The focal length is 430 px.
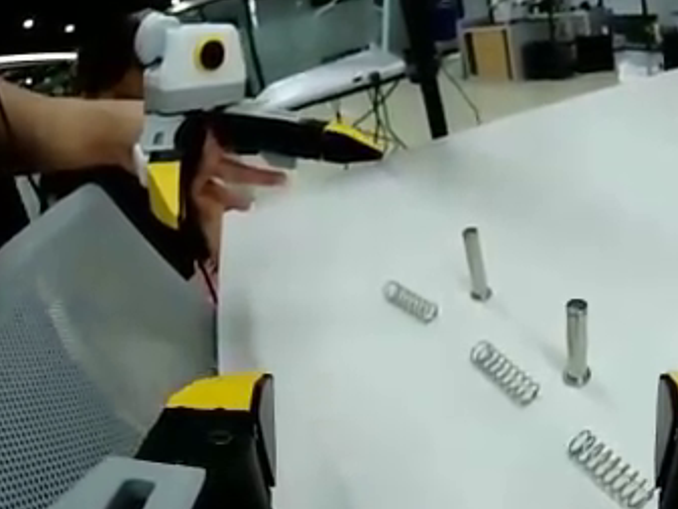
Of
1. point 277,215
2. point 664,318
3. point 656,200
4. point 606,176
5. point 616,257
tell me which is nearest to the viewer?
point 664,318

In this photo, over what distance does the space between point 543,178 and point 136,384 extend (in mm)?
475

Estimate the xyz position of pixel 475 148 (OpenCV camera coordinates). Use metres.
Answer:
(0.211, -0.166, 0.631)

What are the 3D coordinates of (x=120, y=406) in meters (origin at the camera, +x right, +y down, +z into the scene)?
(-0.151, 0.103, 0.246)

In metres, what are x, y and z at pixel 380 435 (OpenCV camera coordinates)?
(0.019, 0.106, 0.235)

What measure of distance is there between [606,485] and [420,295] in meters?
0.21

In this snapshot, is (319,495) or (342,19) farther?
(342,19)

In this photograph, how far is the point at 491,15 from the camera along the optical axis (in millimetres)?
4804

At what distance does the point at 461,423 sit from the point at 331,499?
85 millimetres

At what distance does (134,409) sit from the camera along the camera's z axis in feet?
0.84

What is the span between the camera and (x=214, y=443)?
0.12 m

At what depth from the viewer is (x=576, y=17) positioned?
4088 millimetres

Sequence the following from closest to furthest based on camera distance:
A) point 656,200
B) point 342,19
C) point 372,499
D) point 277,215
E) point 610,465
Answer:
point 610,465 → point 372,499 → point 656,200 → point 277,215 → point 342,19

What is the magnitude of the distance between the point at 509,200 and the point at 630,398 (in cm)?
29.4

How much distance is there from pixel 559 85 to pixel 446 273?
4.74 meters

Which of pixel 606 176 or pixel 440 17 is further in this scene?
pixel 440 17

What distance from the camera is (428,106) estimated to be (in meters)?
0.79

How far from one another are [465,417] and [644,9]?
19.071 feet

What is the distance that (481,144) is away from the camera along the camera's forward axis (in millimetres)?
639

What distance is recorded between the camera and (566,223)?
36.5 centimetres

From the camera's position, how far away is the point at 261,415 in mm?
144

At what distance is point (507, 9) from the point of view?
15.177 ft

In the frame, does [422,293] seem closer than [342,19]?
Yes
